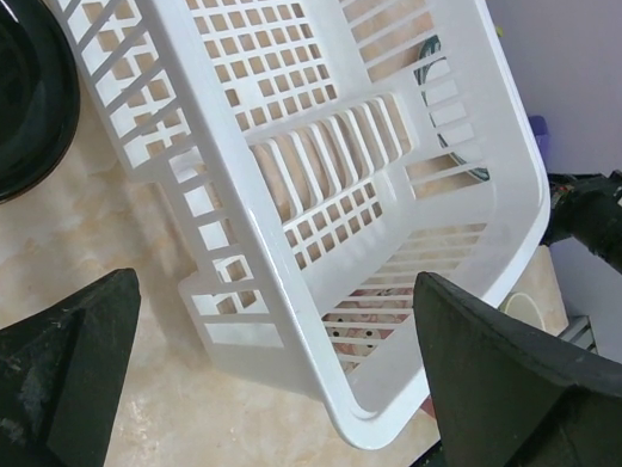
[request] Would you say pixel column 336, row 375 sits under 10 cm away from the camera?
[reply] Nope
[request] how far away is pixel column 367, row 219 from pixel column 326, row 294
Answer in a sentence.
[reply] The distance of pixel column 326, row 294 from pixel column 367, row 219 is about 9.7 cm.
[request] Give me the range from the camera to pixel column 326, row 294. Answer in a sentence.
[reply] Relative to the camera, pixel column 326, row 294 sits at a depth of 42.9 cm.
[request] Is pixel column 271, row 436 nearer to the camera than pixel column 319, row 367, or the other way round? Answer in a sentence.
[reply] Of pixel column 319, row 367 and pixel column 271, row 436, the shallower in depth is pixel column 319, row 367.
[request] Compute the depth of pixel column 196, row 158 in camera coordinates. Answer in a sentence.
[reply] The camera sees pixel column 196, row 158 at a depth of 29.2 cm.
